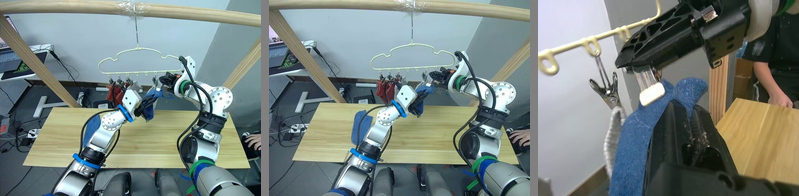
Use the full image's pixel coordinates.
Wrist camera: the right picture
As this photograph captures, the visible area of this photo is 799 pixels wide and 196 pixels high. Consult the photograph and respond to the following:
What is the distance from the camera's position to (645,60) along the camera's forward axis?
0.370 ft

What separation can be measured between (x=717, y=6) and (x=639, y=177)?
0.11m

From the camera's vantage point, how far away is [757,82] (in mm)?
873

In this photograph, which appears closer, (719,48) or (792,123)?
(719,48)

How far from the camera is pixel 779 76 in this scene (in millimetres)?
841

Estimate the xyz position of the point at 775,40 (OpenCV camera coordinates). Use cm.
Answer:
(52.4, -27.9, 78.3)

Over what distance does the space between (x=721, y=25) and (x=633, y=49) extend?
0.06 m

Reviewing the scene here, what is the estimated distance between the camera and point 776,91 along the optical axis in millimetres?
767

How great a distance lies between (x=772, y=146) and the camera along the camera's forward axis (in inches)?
13.57

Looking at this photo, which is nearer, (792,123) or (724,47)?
(724,47)

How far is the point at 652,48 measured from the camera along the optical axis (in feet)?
0.35

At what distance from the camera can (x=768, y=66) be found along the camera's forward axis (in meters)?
0.82

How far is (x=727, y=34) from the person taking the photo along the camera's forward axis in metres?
0.10

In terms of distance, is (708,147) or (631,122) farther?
(631,122)

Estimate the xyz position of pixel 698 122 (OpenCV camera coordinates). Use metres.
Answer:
(0.013, 0.011, 0.073)

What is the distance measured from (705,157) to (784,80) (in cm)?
98.2

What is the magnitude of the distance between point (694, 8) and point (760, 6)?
40mm
